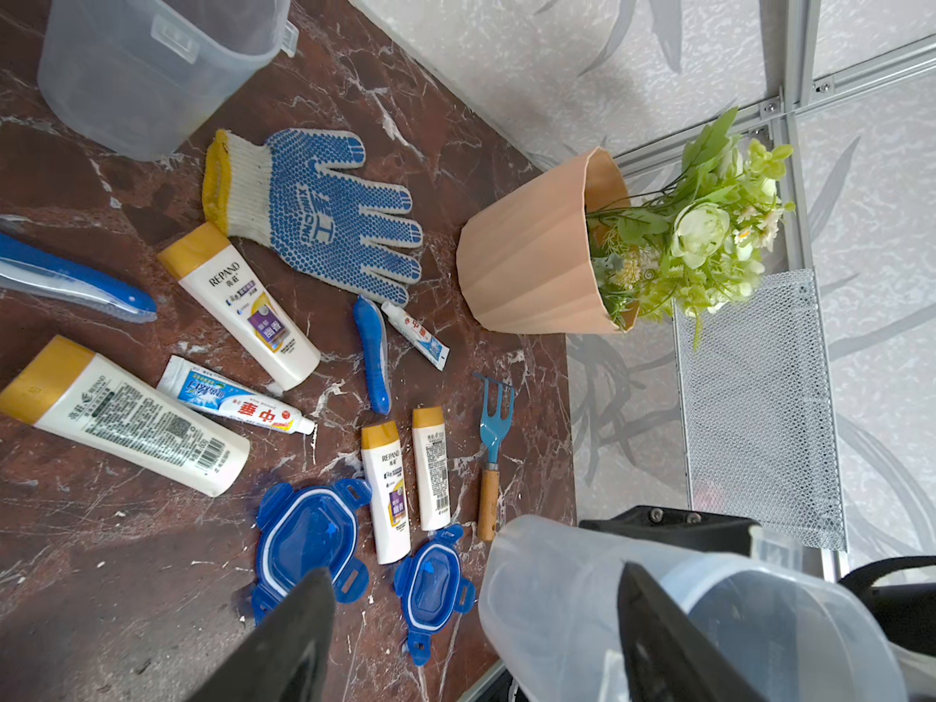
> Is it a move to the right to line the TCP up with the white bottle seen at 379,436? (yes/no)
No
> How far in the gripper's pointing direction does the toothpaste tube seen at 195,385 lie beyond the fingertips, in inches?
7 in
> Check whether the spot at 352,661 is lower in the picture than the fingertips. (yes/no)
Yes
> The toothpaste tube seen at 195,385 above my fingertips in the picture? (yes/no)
Yes
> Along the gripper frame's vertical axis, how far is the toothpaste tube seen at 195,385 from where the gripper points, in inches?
2 in down
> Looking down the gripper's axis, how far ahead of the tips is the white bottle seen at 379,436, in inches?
9 in
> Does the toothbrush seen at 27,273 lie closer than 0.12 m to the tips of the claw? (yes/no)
No
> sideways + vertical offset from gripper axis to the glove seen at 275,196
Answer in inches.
6 in to the left, 2 in up
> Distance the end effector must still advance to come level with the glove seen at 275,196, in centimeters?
29 cm
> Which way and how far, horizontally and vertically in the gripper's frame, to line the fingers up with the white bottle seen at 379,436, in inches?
3 in to the left, 6 in down
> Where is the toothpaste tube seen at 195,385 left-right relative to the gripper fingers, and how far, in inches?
7 in to the left
